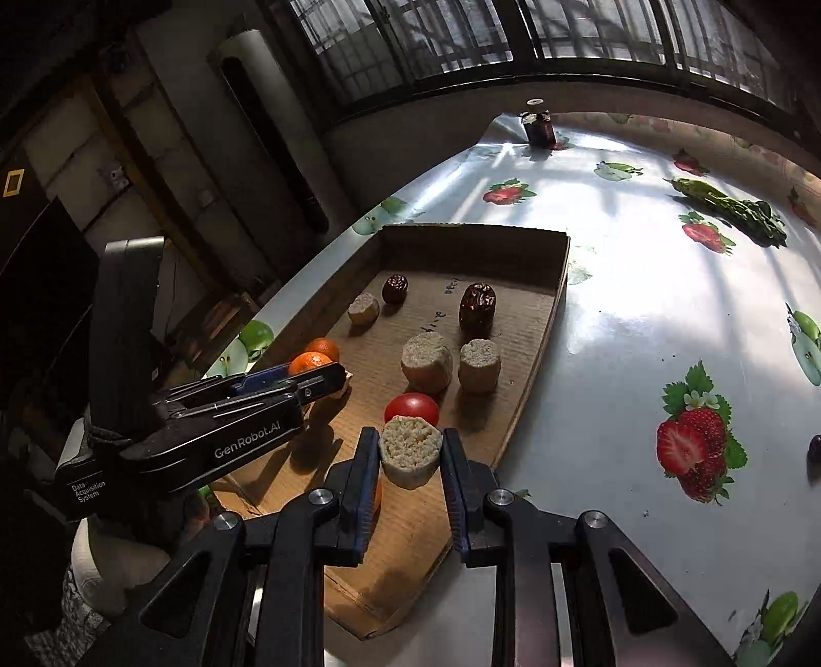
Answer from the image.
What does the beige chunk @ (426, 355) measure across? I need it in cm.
3.1cm
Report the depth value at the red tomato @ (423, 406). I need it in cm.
17.7cm
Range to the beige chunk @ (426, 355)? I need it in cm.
19.3cm
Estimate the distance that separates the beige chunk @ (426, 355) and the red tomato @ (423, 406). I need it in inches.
1.3in
